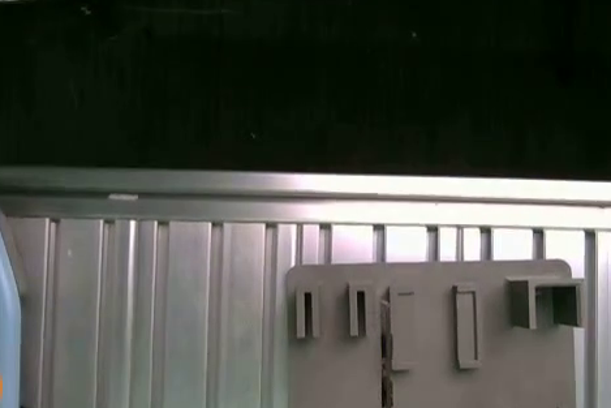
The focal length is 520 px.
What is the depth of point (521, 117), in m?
1.16
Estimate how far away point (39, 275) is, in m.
0.37
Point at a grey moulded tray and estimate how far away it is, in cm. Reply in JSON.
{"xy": [482, 340], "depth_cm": 37.1}
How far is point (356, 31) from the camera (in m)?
1.16
